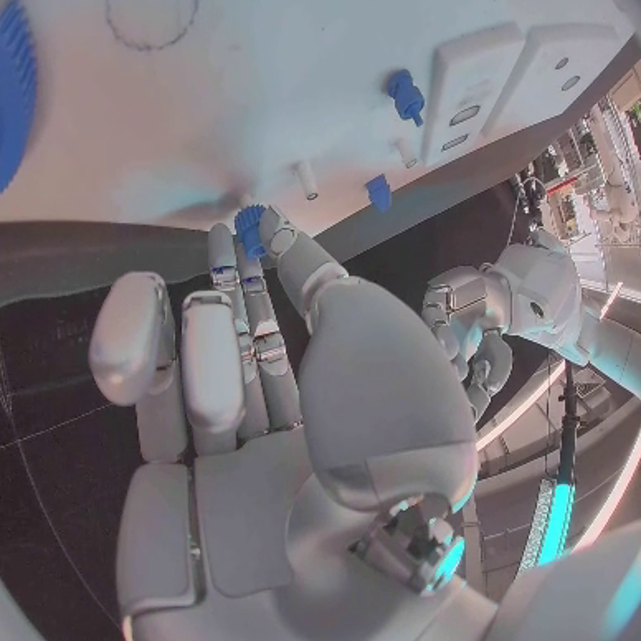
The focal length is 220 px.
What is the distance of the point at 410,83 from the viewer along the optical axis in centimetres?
7.6

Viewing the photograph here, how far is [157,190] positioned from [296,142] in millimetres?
73

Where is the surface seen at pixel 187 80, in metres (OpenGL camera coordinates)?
(-0.041, 0.059, -0.045)

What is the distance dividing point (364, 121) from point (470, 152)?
18.9 cm

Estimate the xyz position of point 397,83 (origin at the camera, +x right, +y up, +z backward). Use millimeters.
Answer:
(38, 88, -77)

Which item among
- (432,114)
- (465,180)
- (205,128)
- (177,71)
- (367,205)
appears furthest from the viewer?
(465,180)

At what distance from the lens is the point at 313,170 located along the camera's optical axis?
13.3 cm

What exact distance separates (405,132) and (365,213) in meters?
0.16

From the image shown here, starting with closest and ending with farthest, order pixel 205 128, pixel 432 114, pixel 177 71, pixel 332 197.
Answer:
pixel 177 71 → pixel 205 128 → pixel 432 114 → pixel 332 197

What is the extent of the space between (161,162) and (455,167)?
1.011ft

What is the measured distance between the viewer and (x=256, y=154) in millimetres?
95

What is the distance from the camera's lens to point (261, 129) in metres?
0.08

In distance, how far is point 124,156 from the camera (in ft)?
0.18

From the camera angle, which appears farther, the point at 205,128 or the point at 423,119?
the point at 423,119

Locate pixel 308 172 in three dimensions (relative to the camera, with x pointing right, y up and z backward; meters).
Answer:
(-0.007, 0.072, -0.123)

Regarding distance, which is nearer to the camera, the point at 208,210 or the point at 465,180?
the point at 208,210

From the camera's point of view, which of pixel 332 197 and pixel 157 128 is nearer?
pixel 157 128

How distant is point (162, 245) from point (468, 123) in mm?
239

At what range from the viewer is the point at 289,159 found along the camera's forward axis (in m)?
0.11

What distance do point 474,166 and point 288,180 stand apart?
287mm

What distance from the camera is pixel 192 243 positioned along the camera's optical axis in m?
0.16

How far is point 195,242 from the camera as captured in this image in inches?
6.18

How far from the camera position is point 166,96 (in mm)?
45
